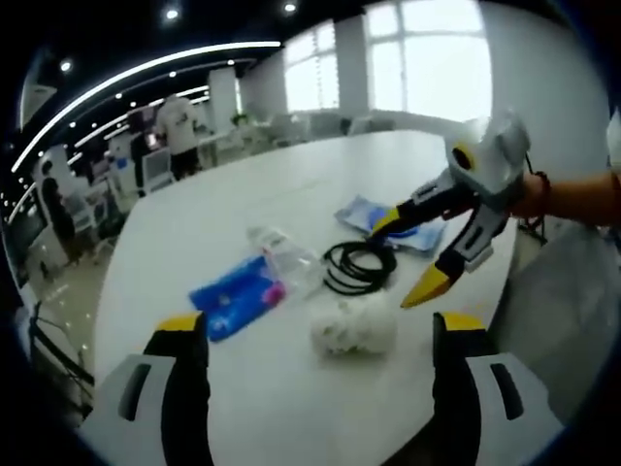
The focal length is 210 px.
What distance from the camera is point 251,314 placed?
0.245 m

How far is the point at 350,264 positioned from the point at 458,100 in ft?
7.972

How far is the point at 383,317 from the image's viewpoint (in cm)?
17.3

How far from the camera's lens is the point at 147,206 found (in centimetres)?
65.1

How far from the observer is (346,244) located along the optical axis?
354 millimetres

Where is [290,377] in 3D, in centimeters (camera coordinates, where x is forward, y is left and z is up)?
(17.9, 3.0, -16.2)

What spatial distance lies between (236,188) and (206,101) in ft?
18.686

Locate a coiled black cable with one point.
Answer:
(357, 267)

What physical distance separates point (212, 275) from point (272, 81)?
5.407 meters

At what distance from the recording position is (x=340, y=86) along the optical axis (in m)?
2.782

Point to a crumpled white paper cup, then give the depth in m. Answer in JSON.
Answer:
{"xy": [354, 327], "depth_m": 0.176}

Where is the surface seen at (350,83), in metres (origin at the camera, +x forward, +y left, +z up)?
(2.587, -0.498, 2.234)

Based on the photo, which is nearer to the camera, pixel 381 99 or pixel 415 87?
pixel 415 87

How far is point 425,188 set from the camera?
207 millimetres

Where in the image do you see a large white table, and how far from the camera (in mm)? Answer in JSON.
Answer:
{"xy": [291, 184], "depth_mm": 629}

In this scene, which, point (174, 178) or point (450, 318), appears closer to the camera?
point (450, 318)

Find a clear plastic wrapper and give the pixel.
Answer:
(287, 257)

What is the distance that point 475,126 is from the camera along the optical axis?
0.378 feet

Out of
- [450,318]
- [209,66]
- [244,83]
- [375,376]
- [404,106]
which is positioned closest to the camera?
[450,318]

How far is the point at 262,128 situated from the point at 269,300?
330.9 centimetres

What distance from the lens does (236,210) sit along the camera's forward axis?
1.700 ft

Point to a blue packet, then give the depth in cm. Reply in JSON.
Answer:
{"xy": [236, 295], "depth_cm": 26.1}
